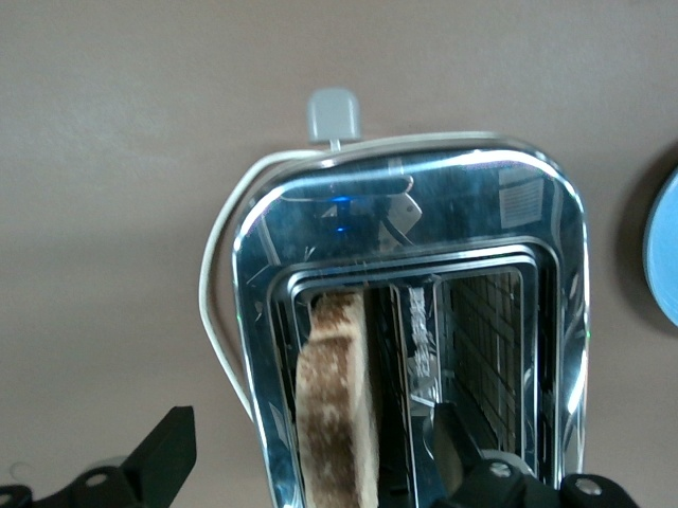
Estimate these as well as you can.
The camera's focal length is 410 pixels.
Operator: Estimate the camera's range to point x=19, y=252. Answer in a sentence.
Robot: In this image, the depth of point x=19, y=252 is roughly 34.1 cm.
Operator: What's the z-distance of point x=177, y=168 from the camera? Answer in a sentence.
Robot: Seen from the camera, point x=177, y=168 lies at a depth of 32.9 cm.
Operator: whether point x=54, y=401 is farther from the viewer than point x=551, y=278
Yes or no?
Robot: Yes.
